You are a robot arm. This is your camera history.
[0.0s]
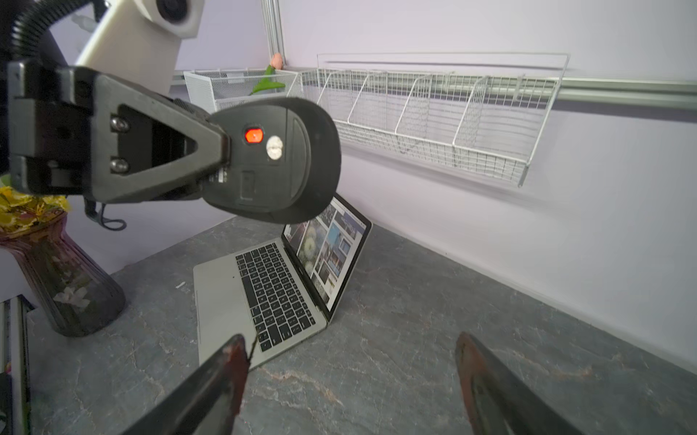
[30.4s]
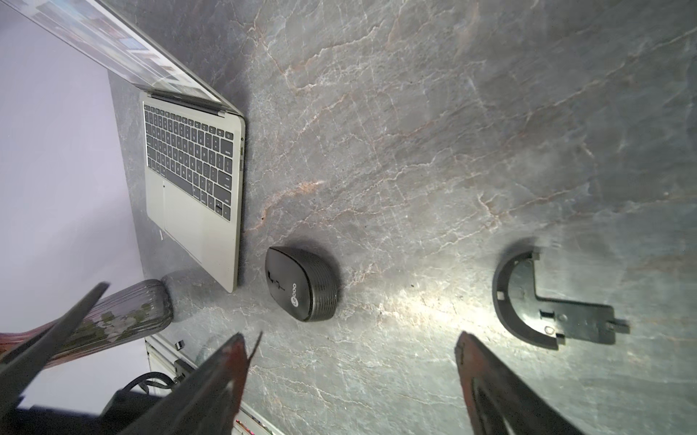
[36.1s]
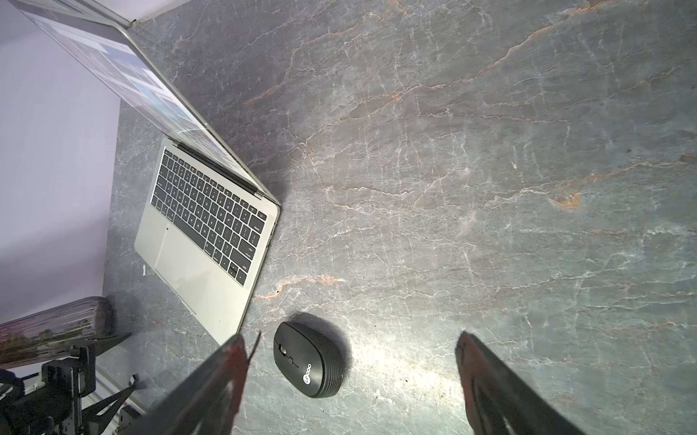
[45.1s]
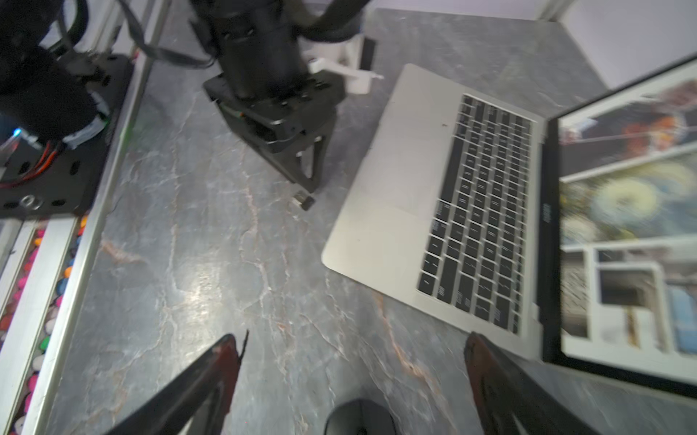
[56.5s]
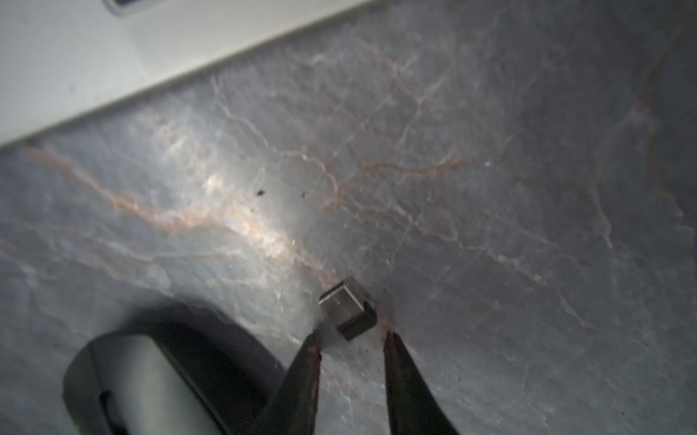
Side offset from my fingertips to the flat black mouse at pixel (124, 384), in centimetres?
7.7 cm to the left.
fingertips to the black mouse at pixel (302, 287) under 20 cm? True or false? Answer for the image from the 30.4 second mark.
true
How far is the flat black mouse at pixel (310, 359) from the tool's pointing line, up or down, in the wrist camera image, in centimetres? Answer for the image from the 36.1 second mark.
16.3 cm down.
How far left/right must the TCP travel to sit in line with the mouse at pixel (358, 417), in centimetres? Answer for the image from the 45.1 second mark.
0.5 cm to the right.
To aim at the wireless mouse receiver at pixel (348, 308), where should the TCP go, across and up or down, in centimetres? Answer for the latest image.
The offset is 0.1 cm to the left and 1.7 cm up.
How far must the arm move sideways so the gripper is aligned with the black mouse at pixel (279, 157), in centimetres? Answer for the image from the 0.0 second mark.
Looks like 3.3 cm to the left.
